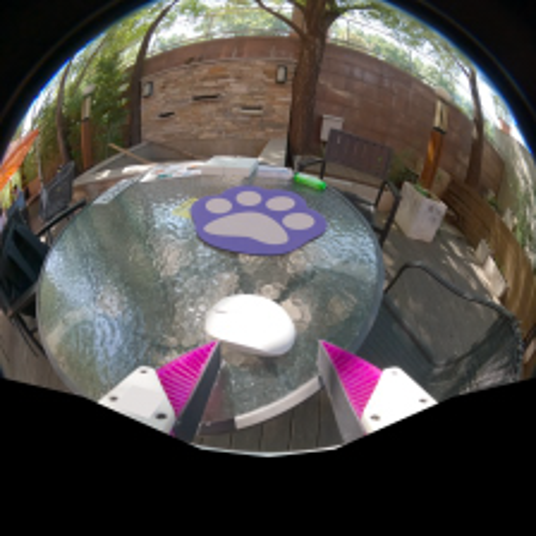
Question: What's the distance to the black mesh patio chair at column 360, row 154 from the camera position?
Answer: Approximately 47.0 inches

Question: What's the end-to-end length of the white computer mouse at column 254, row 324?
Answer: Approximately 3.5 inches

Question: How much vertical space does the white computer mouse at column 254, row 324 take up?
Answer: Approximately 1.2 inches

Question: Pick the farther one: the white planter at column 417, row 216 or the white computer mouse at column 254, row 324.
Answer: The white planter

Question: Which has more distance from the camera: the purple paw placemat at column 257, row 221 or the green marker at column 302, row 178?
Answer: The green marker

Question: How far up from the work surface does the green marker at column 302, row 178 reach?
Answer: Approximately 0.9 inches

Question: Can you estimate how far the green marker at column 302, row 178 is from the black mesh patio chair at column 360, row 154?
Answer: Approximately 39.2 inches

